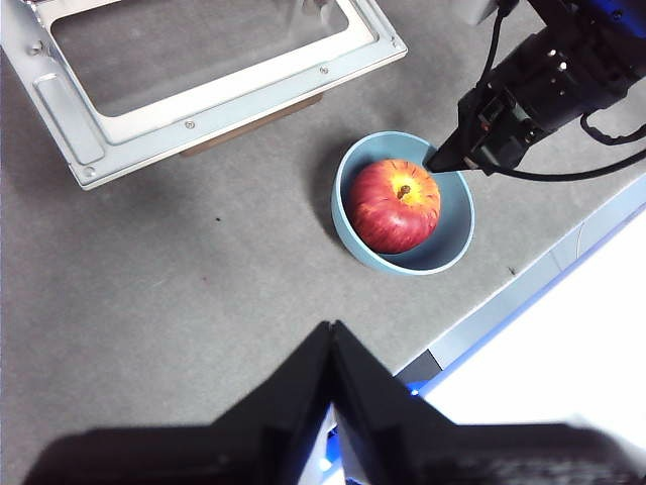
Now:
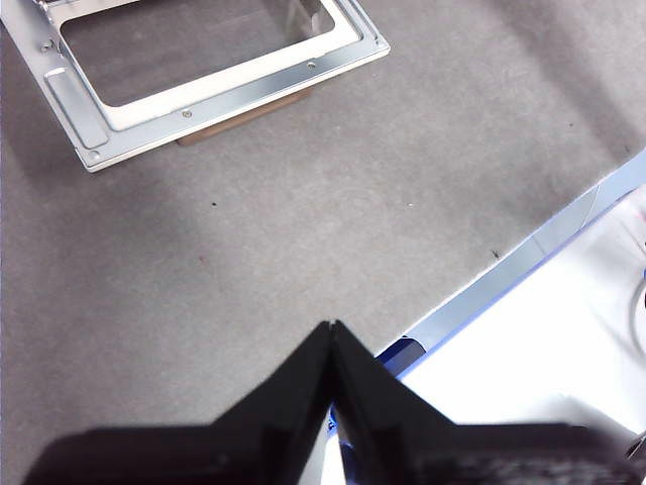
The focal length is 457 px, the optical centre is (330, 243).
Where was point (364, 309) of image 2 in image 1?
[376, 332]
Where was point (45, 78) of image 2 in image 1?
[35, 84]
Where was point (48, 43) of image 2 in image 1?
[38, 45]
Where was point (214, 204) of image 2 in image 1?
[218, 220]
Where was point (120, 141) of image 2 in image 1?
[118, 156]
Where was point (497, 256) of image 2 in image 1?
[513, 272]
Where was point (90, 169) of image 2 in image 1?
[85, 187]
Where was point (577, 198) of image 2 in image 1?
[597, 210]
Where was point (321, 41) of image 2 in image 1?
[334, 42]
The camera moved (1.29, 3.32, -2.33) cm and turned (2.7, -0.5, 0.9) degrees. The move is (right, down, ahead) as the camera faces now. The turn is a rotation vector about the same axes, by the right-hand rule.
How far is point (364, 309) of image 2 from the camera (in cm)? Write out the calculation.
In image 1: (376, 332)
Lens distortion: small
With the camera's turn undone = (376, 332) rotated by (-2.7, 0.5, -0.9) degrees = (382, 354)
Disparity in y = 354 - 309 = 45 px
Pixels from centre = 354 - 243 = 111 px
Depth = (focal length · move down - pixels from centre · move ahead) / disparity = (457 · 3.32 - 111 · (-2.33)) / 45 = (1517.24 - (-258.63)) / 45 = 1775.87 / 45 = 39.5 cm
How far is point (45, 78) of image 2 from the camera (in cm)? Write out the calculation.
In image 1: (35, 84)
Lens distortion: small
With the camera's turn undone = (35, 84) rotated by (-2.7, 0.5, -0.9) degrees = (43, 113)
Disparity in y = 113 - 78 = 35 px
Pixels from centre = 113 - 243 = -130 px
Depth = (focal length · move down - pixels from centre · move ahead) / disparity = (457 · 3.32 - (-130) · (-2.33)) / 35 = (1517.24 - 302.9) / 35 = 1214.34 / 35 = 34.7 cm
